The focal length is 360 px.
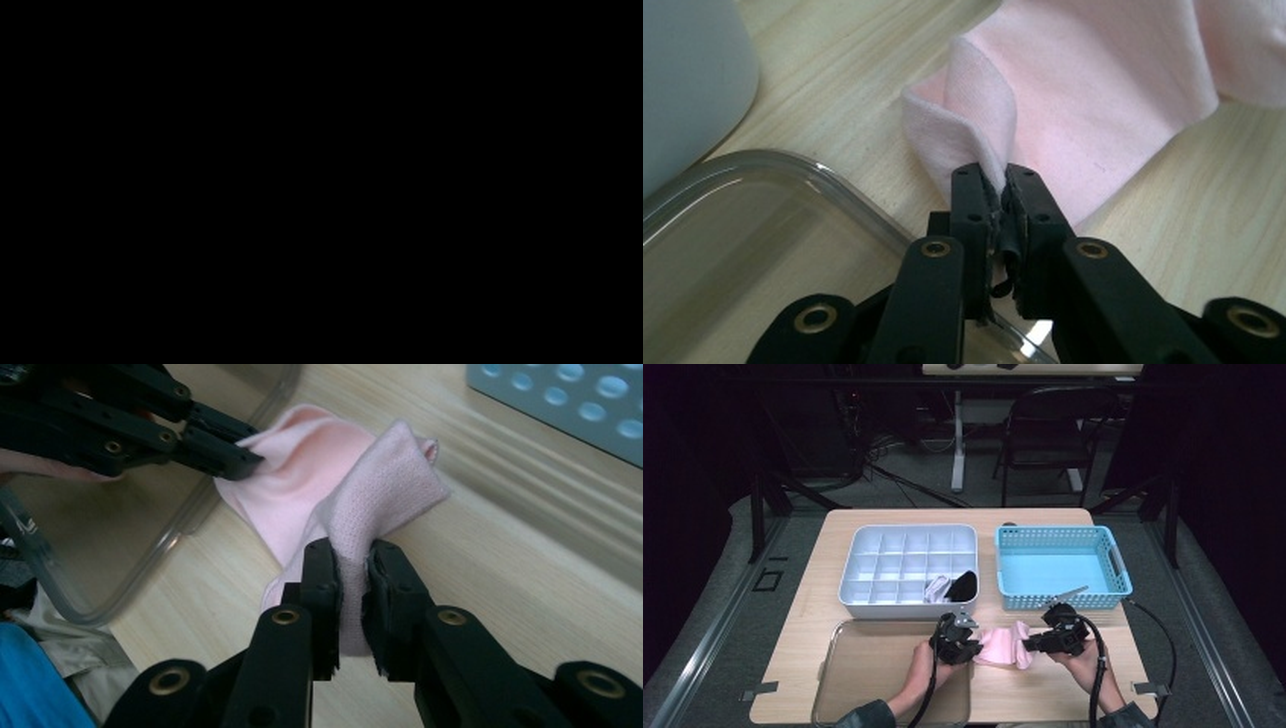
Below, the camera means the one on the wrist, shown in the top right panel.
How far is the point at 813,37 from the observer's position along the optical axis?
5.45 inches

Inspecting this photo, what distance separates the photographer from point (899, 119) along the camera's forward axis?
5.19 inches

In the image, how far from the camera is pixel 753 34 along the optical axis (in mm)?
135

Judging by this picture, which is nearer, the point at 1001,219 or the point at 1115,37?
the point at 1001,219

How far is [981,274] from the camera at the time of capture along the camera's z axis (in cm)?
7.6

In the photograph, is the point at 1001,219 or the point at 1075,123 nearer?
the point at 1001,219

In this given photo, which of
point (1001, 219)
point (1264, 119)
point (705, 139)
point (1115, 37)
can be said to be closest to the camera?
point (1001, 219)

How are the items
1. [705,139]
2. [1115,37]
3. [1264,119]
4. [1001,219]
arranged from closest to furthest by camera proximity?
1. [1001,219]
2. [705,139]
3. [1115,37]
4. [1264,119]

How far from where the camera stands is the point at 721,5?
9.2cm

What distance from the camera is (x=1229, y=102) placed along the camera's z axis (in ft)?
0.52

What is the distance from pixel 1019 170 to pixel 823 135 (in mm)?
72

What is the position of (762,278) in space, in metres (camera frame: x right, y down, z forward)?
(-0.061, 0.029, 0.107)

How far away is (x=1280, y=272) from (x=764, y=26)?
0.22m

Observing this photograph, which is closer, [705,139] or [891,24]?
[705,139]

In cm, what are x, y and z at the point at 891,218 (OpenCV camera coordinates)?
(-2.4, 1.2, 11.9)

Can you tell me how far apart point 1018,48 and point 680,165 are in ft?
0.40

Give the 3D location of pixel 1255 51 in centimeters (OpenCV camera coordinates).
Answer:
(10.4, -4.7, 12.7)

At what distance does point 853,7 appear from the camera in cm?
14.6

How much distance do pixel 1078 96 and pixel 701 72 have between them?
12.0 cm

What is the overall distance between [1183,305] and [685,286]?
6.24 inches

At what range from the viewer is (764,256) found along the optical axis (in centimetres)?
10.9

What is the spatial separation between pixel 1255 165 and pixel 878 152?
15.4 centimetres

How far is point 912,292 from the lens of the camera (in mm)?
59
